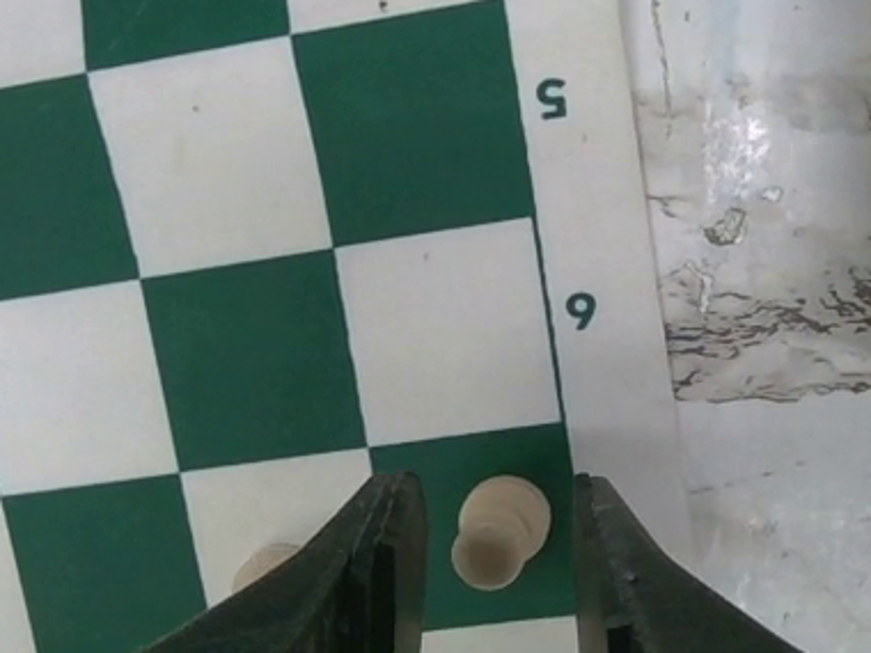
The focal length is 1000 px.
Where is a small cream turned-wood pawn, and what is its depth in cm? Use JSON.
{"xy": [507, 512], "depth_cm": 17.5}
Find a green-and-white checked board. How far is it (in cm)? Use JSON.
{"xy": [101, 214], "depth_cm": 18.0}
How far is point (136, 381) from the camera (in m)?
0.185
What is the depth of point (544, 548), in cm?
18.5
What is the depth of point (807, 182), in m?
0.172
